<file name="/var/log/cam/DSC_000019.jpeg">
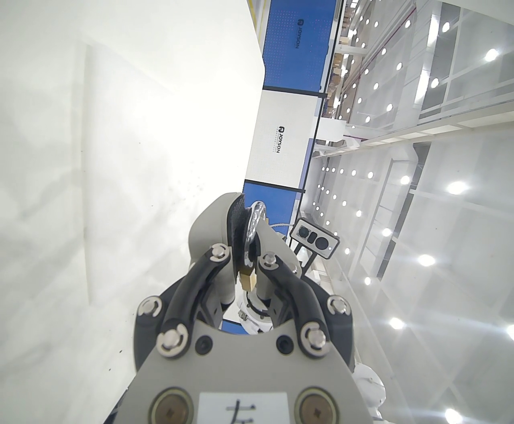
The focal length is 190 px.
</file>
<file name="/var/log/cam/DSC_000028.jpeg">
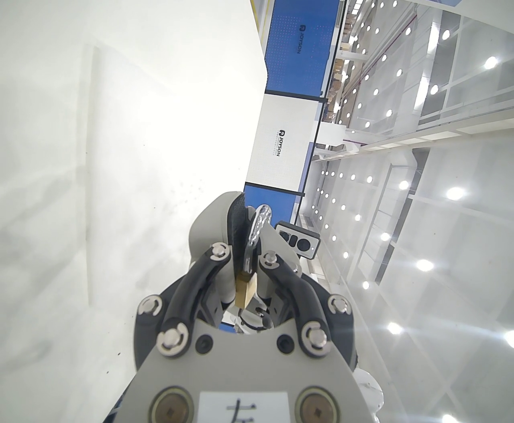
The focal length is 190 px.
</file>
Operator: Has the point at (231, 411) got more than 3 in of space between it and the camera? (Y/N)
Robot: N
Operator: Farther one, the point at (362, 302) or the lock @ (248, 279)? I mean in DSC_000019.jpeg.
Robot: point at (362, 302)
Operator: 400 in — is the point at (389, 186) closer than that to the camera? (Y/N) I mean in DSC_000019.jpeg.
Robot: Y
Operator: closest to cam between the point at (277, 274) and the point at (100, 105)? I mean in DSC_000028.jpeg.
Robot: point at (277, 274)
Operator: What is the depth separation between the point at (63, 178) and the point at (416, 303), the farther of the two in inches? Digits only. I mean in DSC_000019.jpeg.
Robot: 130.6
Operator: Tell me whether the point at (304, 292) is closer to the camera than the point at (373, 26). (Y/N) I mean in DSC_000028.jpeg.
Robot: Y
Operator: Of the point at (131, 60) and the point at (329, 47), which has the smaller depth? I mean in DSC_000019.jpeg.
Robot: point at (131, 60)
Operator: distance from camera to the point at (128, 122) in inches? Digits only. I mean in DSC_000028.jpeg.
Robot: 5.9
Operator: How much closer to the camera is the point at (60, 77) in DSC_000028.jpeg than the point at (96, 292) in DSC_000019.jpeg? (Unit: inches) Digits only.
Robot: 2.7
